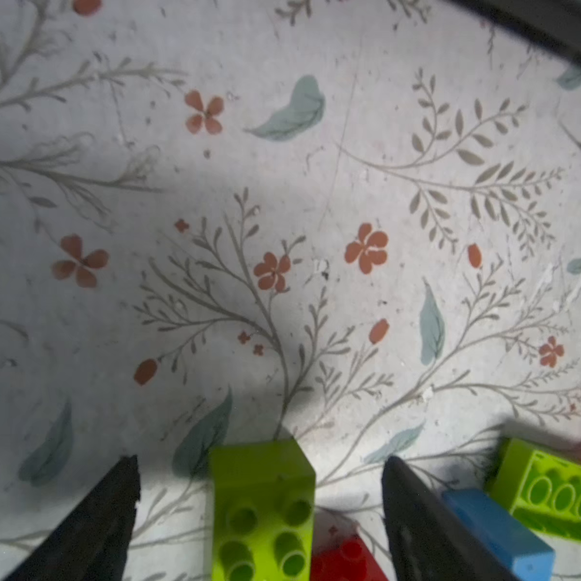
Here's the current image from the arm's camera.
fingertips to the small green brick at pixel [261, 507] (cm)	1
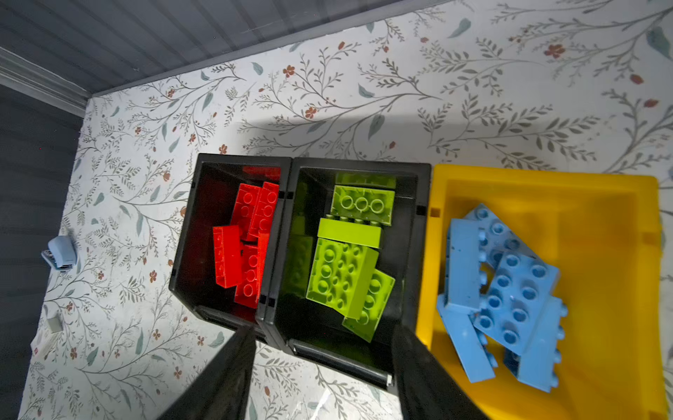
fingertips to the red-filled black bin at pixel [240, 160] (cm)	20
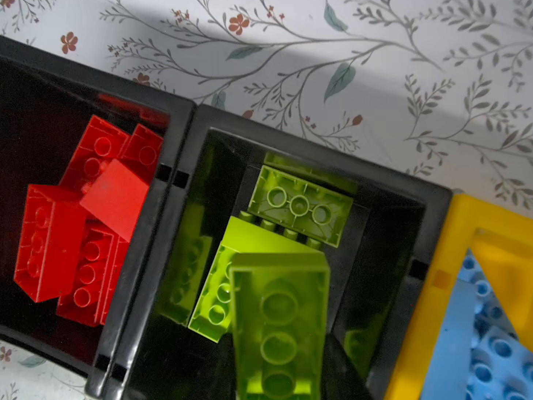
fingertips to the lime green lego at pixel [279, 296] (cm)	3
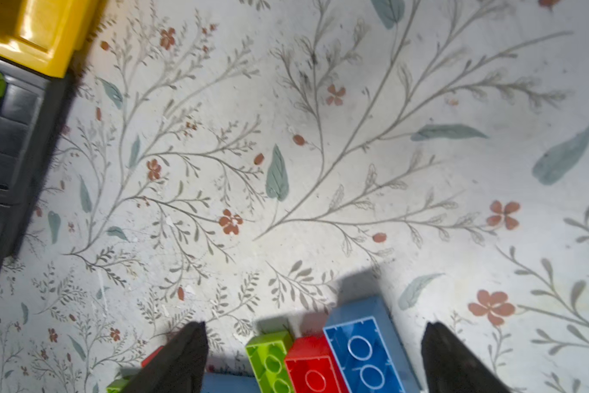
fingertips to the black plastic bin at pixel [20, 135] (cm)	27
